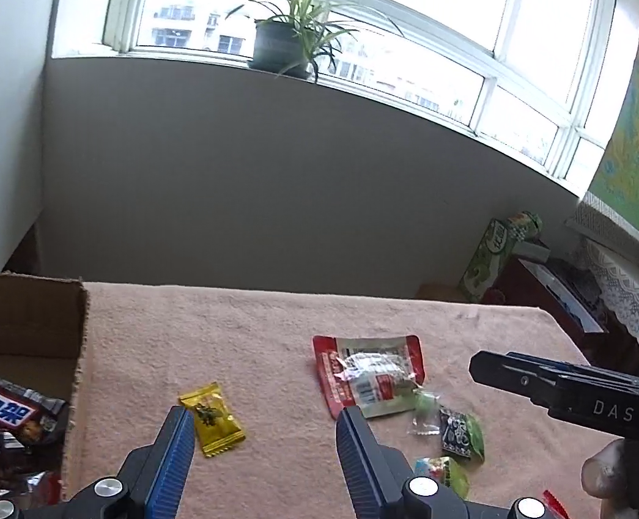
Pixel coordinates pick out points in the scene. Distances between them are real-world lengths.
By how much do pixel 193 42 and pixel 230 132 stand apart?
82.6 cm

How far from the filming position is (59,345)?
0.206 m

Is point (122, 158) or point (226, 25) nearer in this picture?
point (122, 158)

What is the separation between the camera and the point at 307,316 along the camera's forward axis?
34.4 cm

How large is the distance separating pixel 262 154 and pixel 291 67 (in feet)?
0.621

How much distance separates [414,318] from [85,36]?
93.1cm

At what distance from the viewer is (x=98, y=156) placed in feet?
2.031

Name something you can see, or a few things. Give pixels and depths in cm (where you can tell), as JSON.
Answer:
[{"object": "yellow candy", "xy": [212, 420], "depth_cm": 21.0}, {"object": "potted plant", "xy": [285, 41], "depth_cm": 68.1}, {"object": "cardboard box", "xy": [77, 365]}, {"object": "chocolate bar", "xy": [7, 404], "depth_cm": 14.4}]

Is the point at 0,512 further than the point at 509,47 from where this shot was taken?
No

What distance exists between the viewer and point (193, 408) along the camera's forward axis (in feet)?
0.705

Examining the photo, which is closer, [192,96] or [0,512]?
[0,512]

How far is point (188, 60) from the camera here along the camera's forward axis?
0.594m

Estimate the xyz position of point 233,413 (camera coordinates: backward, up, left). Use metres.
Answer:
(-0.229, -0.101, 0.056)

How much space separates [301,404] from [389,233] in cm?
72.2

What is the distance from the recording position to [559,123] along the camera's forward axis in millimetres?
1822

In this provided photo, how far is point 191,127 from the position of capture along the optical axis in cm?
65.7

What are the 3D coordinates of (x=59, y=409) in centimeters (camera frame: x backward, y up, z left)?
(-16.3, -8.2, 14.7)

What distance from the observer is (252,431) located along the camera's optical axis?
221mm
